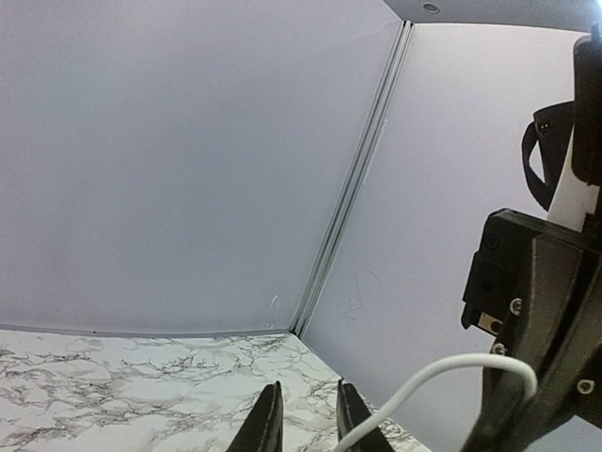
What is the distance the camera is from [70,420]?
0.304 metres

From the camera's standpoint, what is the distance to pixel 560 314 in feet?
0.221

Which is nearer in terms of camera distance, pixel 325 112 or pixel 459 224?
pixel 459 224

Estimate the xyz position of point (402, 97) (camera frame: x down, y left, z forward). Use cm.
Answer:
(-34.9, -24.7, 74.9)

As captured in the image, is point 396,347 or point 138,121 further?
point 396,347

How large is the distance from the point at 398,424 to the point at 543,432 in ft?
2.218

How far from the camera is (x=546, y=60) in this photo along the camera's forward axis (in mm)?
476

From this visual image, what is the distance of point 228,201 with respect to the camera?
63.2 cm

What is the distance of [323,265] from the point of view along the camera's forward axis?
847 millimetres

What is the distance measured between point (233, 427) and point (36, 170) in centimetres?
52.9

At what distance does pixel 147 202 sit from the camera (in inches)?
20.77

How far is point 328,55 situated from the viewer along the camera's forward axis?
0.652 m

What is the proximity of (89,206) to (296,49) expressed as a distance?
512 mm

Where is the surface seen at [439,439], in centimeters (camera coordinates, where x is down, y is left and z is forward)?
(44.3, -28.5, 54.3)

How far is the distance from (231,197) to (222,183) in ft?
0.125

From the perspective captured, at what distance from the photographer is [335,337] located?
2.637ft

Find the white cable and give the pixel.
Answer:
(437, 365)

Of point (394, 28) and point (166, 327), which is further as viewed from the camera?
point (394, 28)
